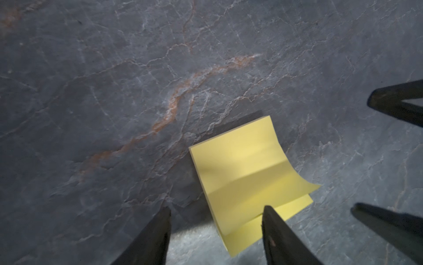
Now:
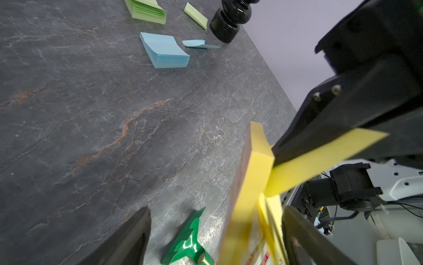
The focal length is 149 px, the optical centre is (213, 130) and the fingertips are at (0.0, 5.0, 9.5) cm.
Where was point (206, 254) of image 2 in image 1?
out of view
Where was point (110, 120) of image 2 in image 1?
[149, 87]
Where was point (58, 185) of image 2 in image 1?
[57, 197]
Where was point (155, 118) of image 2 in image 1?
[226, 93]
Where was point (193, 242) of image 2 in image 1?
out of view
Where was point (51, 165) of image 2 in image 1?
[48, 161]
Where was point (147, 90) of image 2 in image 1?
[222, 30]
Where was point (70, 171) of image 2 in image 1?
[77, 174]
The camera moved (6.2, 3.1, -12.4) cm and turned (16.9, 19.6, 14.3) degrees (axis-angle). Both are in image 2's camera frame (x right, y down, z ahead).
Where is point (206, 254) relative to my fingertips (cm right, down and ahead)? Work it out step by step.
Same point in image 1: out of view, so can't triangulate
Depth by eye: about 19.7 cm
Right of the camera: about -1.0 cm
Down from the camera: about 15.4 cm
Offset = (right, down, depth) - fingertips = (-1.0, 15.4, 19.7) - (0.0, 5.0, 9.5) = (-1.0, 10.4, 10.2) cm
Is that point where the fingertips would close? no
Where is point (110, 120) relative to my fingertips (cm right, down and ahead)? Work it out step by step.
Same point in image 1: (149, 87)
Lens distortion: small
With the camera's turn undone = (149, 87) rotated by (-16.9, -19.6, -14.3) degrees = (73, 155)
Shift in x = 73 - 110 = -37 px
Pixels from centre = 73 - 213 = -140 px
Depth = (focal length * move right - pixels from centre * move ahead) / shift = (149 * 6.2 - (-140) * (-12.4)) / (-37) = (923.8 - 1736) / (-37) = -812.2 / (-37) = 22.0 cm
Right of the camera = (x - centre x) * depth / focal length = (110 - 213) * 22.0 / 149 = -15.2 cm
Down from the camera = (y - centre y) * depth / focal length = (120 - 130) * 22.0 / 149 = -1.5 cm
Offset = (right, down, depth) - fingertips = (-15.2, -1.5, 22.0) - (0.0, 5.0, 9.5) = (-15.2, -6.5, 12.5) cm
Is that point where the fingertips would close? no
